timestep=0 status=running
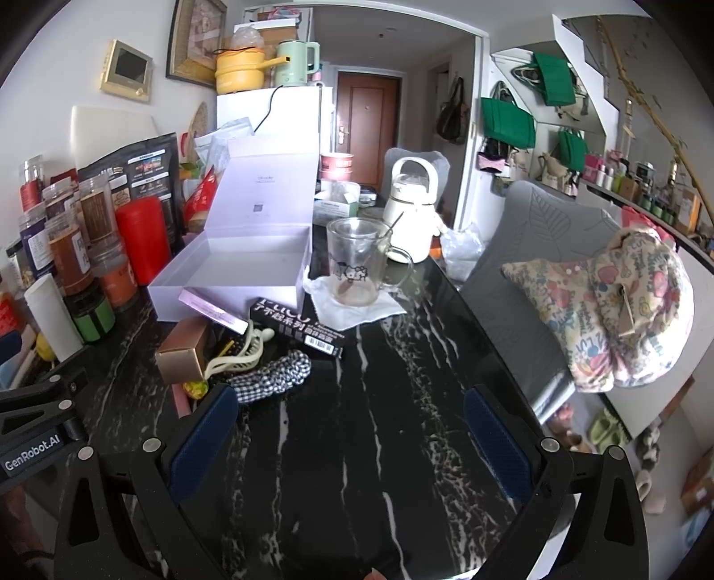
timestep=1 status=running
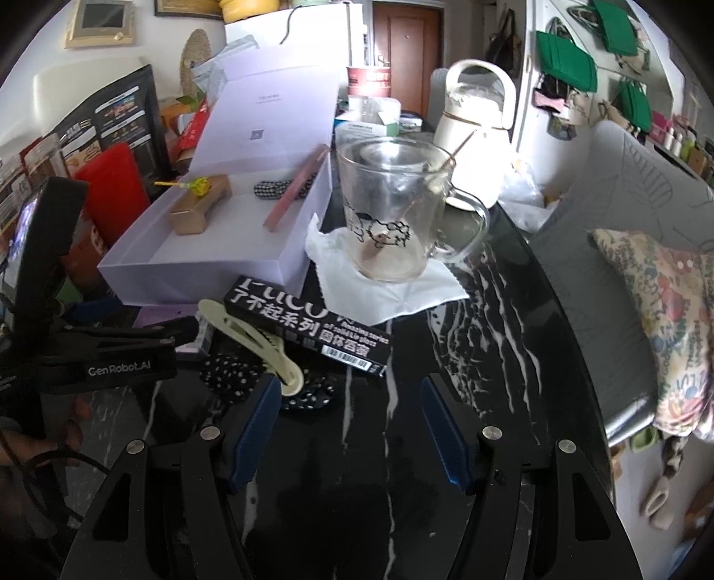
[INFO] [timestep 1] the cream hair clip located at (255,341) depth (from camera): 0.18 m
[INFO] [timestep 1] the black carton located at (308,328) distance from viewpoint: 0.17 m
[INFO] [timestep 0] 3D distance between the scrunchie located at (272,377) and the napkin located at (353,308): 0.17 m
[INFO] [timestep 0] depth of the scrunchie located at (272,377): 0.25 m
